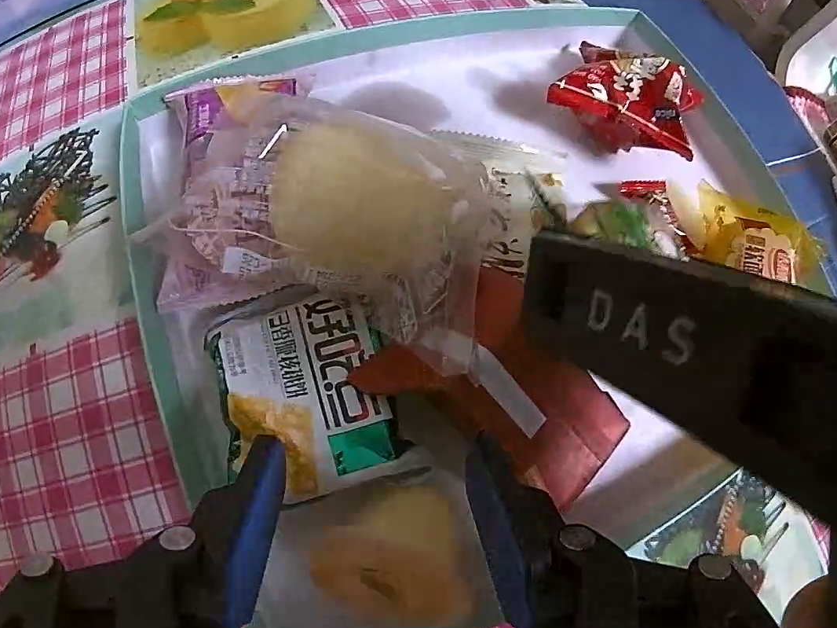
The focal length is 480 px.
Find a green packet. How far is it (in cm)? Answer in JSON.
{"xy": [283, 364], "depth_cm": 14.3}
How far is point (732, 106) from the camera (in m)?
0.236
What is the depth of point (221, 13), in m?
0.237
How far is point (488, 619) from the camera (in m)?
0.124
